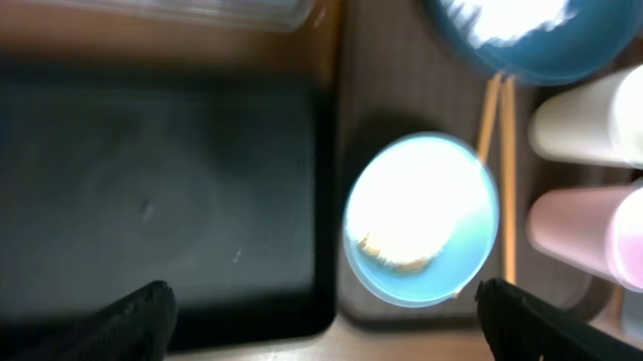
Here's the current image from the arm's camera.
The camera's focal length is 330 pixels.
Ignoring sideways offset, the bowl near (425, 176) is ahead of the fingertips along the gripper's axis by 18.5 centimeters.
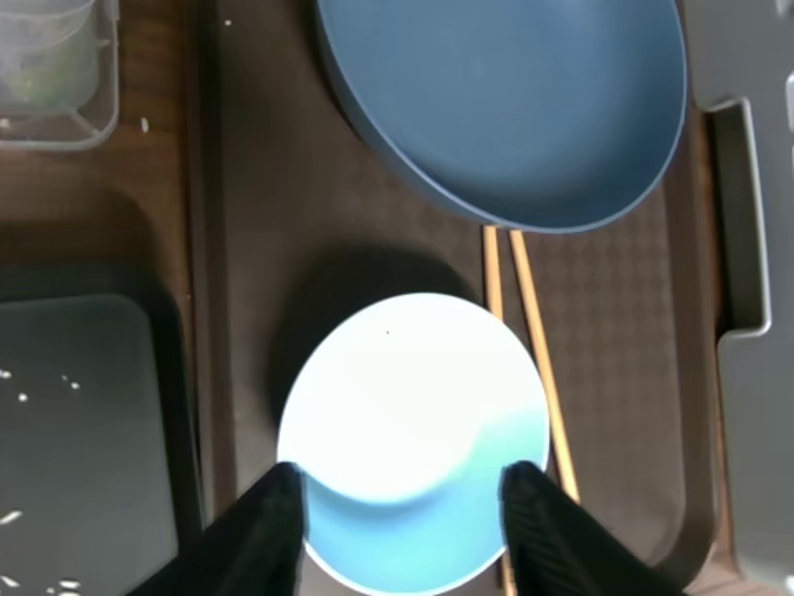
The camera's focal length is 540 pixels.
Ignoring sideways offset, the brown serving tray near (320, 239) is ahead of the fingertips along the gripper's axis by 16.4 centimeters.
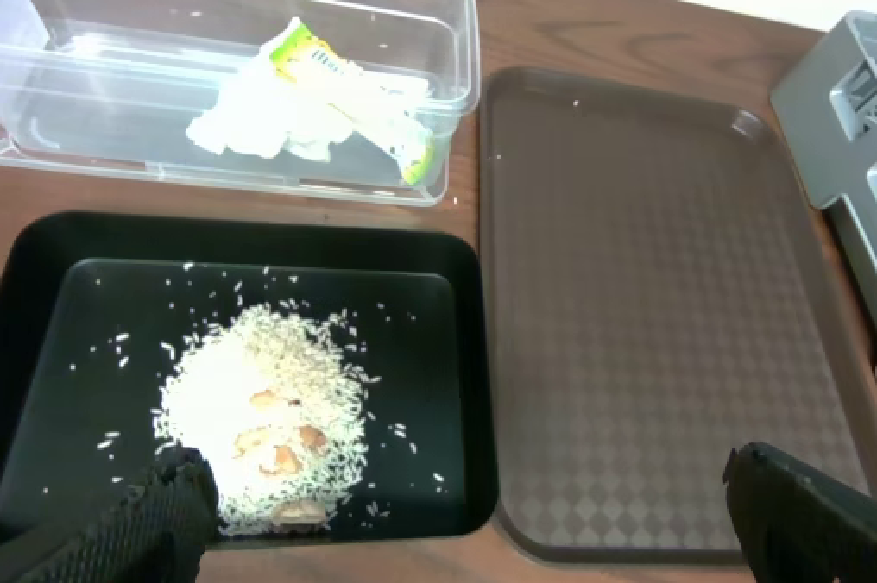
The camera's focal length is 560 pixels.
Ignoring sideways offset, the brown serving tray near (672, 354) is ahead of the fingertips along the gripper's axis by 27.5 centimeters.
